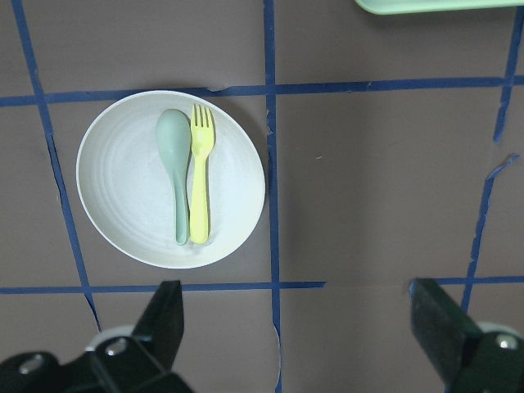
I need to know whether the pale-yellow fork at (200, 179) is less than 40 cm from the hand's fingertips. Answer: yes
